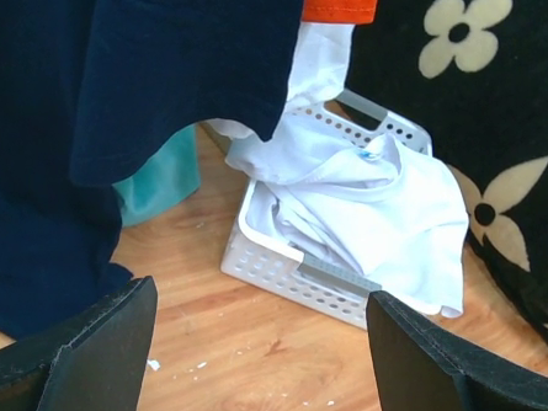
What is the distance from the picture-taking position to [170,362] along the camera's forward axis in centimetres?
39.8

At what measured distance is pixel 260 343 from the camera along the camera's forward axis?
443 mm

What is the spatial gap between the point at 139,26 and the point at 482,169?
1.576 feet

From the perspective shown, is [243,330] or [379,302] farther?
[243,330]

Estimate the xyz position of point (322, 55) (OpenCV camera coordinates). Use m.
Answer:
(0.031, -0.096, 0.318)

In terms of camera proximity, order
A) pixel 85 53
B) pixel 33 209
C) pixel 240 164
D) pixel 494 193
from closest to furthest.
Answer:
pixel 85 53, pixel 33 209, pixel 240 164, pixel 494 193

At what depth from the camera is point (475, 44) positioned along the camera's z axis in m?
0.574

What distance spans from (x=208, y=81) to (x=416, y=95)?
43.9cm

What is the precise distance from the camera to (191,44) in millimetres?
234

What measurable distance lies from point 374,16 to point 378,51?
0.046 meters

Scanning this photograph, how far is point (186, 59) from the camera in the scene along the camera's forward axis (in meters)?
0.240

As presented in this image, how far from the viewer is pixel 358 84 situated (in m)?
0.715

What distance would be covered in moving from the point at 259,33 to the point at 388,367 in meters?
0.176

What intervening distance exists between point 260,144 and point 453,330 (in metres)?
0.321

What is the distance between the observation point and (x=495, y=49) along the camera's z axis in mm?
562

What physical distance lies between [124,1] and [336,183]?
0.286 meters

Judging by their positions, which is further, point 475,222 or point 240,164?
point 475,222

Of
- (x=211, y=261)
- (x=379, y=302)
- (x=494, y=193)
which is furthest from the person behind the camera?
(x=494, y=193)

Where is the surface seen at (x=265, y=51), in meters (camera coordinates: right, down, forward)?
(-0.004, -0.077, 0.247)

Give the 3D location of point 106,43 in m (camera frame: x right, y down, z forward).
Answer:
(-0.076, -0.073, 0.220)

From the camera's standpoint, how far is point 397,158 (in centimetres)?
49.1

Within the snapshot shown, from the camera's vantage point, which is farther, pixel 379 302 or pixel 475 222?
pixel 475 222

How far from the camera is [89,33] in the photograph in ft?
0.792
